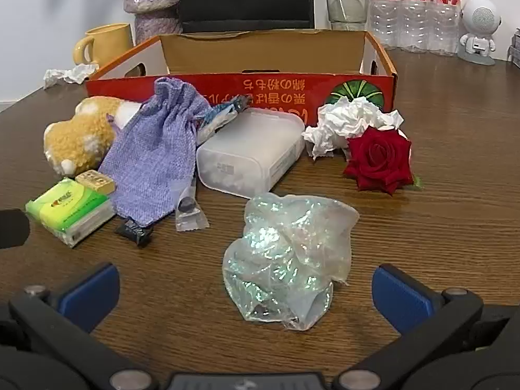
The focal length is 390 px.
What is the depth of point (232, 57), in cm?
58.9
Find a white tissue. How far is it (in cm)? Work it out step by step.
Location: (346, 119)
Edge pixels: (303, 138), (379, 108)
Span in the image = √((379 - 303)² + (138 - 108)²) = 82 px
Physical span ≈ 7.3 cm
Depth = focal length · physical span / span in the image = 390 · 7.3 / 82 = 34.7 cm
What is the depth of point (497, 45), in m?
0.69
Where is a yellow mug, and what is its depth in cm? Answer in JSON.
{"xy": [104, 43], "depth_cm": 69.8}
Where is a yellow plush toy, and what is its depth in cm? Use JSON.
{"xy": [76, 145], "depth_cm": 33.1}
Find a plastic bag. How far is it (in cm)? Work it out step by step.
Location: (288, 258)
Edge pixels: (228, 248), (349, 271)
Span in the image = √((349 - 228)² + (271 - 248)²) = 123 px
Physical span ≈ 6.7 cm
Depth = focal length · physical span / span in the image = 390 · 6.7 / 123 = 21.2 cm
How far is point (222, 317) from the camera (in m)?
0.21
